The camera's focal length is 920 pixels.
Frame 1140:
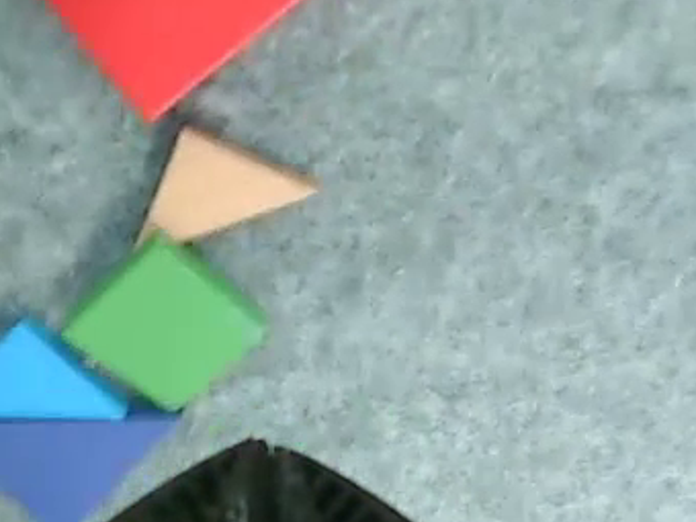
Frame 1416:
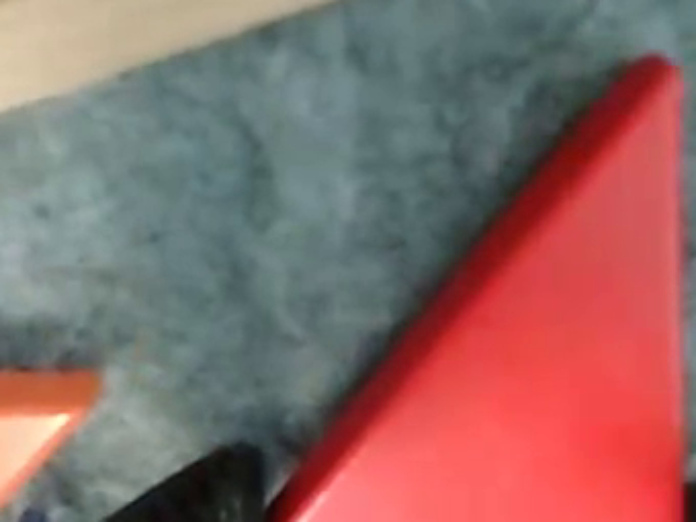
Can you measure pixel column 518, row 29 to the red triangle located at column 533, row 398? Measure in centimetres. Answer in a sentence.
The red triangle located at column 533, row 398 lies at a distance from pixel column 518, row 29 of about 4 cm.
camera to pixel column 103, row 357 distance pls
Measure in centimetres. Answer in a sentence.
From where the picture was taken, pixel column 103, row 357 is about 11 cm away.
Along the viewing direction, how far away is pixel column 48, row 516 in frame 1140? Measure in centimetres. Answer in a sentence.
The camera sees pixel column 48, row 516 in frame 1140 at a depth of 24 cm.
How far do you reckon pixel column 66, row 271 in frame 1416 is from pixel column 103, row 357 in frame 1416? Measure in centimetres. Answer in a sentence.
As the crow flies, pixel column 66, row 271 in frame 1416 to pixel column 103, row 357 in frame 1416 is 1 cm.
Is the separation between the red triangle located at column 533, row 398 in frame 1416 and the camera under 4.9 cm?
nope
